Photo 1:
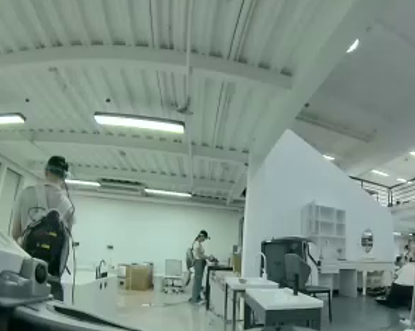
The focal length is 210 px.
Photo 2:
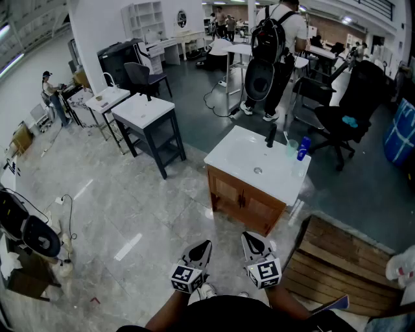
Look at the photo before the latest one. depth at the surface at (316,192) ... 363 cm
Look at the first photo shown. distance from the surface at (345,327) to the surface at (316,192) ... 259 cm
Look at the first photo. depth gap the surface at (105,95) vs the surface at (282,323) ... 181 cm
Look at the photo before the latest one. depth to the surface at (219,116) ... 285 cm
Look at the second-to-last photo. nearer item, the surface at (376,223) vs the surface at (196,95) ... the surface at (196,95)
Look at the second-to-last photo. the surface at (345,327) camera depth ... 145 cm
